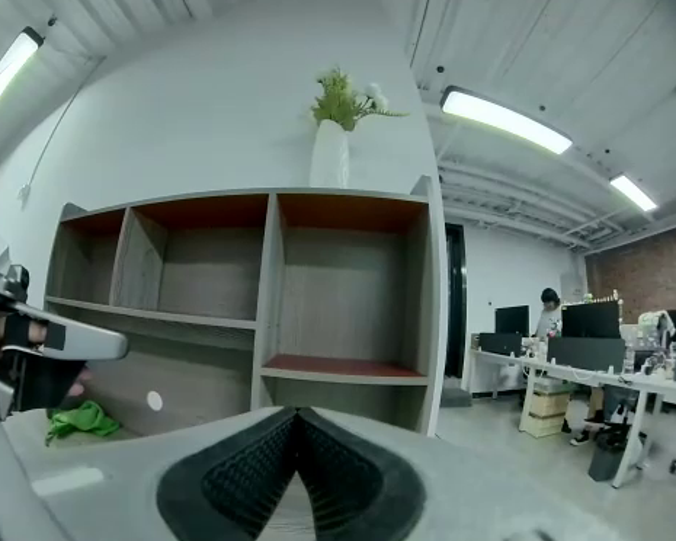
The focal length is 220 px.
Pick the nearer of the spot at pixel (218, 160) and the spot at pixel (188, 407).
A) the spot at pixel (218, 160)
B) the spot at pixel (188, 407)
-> B
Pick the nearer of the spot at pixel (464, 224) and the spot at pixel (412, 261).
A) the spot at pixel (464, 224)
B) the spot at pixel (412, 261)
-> B
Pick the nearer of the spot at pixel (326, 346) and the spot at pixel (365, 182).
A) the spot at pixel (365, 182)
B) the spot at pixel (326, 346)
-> B
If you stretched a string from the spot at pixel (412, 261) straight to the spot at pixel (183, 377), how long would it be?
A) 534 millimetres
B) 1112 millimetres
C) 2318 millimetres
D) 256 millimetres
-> A
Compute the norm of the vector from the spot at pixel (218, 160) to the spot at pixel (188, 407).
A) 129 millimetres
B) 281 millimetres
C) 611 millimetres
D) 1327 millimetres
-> C
